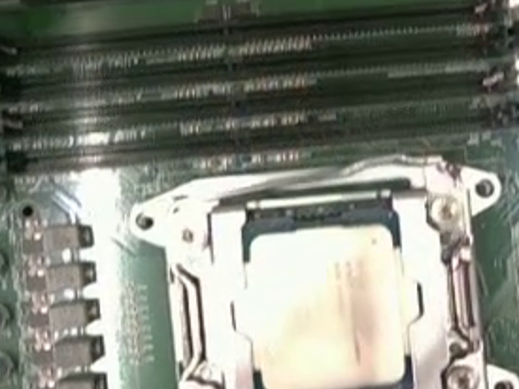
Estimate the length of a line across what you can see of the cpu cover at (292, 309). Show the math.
Real size: about 8.2 cm
Endpoints: (172, 321), (476, 293)
Size in pixels = sqrt((476 - 172)^2 + (321 - 293)^2) = 305 px
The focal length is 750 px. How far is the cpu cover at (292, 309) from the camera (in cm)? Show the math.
Distance = focal length * real size / size in pixels = 750 * 8.2 / 305 = 20.2 cm
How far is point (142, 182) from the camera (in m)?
0.206
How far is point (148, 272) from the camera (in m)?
0.206
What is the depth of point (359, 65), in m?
0.208
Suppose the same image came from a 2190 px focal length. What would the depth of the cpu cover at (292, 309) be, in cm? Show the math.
Distance = focal length * real size / size in pixels = 2190 * 8.2 / 305 = 58.9 cm
